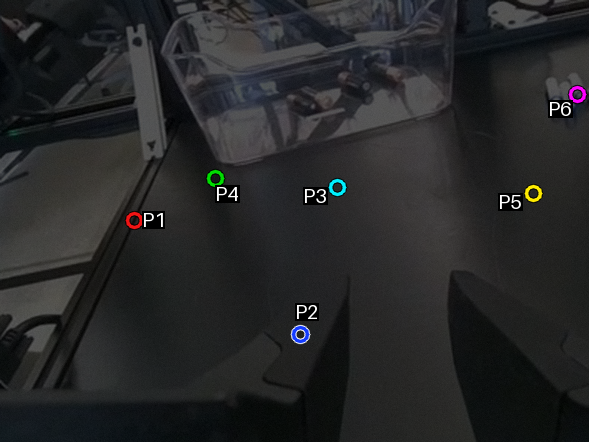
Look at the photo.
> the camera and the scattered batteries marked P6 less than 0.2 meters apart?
no
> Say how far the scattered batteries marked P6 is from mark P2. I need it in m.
0.415 meters
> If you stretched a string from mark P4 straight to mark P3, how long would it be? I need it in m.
0.121 meters
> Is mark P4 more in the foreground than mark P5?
no
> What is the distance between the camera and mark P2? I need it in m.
0.073 meters
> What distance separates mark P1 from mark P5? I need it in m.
0.312 meters
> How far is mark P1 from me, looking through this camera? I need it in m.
0.417 meters
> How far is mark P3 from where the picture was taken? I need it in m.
0.377 meters
